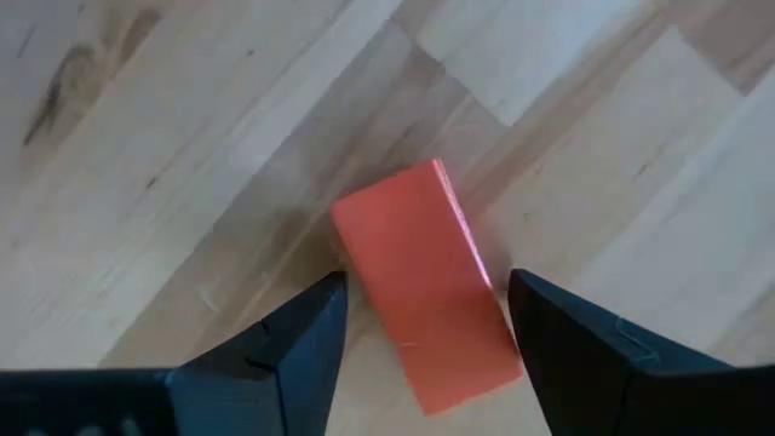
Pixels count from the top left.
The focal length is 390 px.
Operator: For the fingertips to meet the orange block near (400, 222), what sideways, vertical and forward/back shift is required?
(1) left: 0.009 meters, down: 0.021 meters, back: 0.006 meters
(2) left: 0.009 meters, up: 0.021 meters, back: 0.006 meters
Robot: 2
